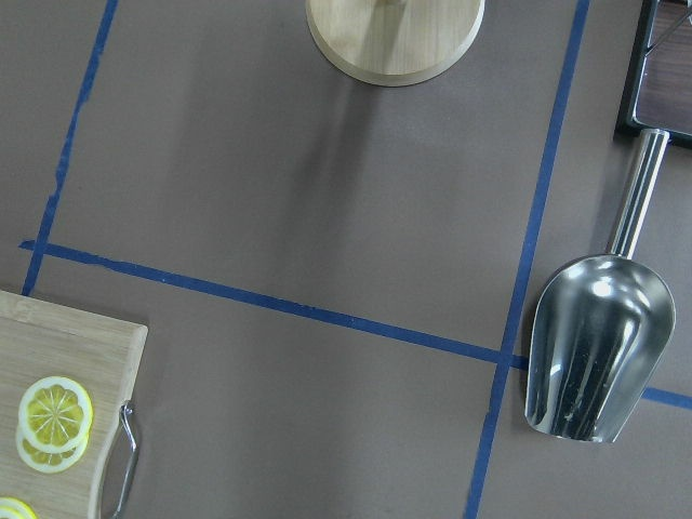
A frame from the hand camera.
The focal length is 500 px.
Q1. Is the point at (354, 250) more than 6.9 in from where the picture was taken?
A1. Yes.

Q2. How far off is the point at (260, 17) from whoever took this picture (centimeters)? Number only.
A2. 43.5

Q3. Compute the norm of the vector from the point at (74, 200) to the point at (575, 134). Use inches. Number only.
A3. 16.8

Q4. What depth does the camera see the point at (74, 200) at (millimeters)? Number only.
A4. 429

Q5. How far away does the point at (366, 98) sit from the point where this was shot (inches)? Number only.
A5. 16.7

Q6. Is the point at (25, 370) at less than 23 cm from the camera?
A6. No.

